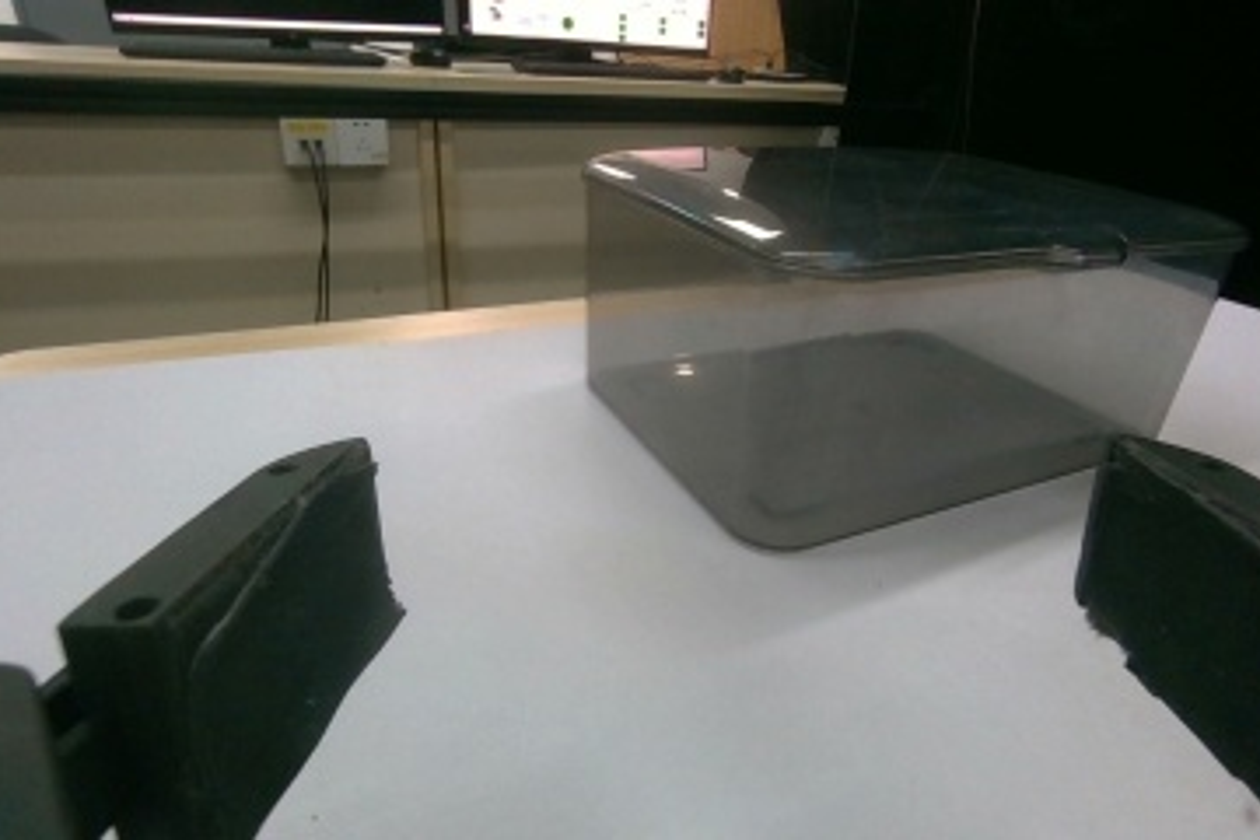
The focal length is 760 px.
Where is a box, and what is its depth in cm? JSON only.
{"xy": [890, 330], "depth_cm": 23.0}
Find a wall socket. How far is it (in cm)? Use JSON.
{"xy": [334, 141], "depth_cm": 127.8}
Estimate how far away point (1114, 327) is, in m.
0.281
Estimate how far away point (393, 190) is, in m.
1.388
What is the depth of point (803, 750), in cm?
18.6
